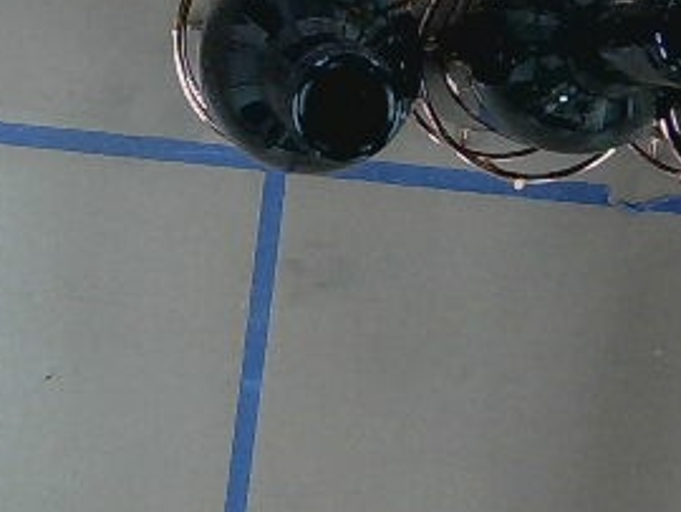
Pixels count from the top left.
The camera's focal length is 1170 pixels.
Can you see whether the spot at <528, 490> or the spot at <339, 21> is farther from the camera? the spot at <528, 490>
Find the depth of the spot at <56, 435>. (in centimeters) approximately 53.9 cm
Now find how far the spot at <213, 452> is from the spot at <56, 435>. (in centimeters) approximately 7.2 cm
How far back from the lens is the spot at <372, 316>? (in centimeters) approximately 54.1 cm
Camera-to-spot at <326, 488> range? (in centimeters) approximately 55.5 cm
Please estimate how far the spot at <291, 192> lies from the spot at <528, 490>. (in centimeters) approximately 17.9 cm
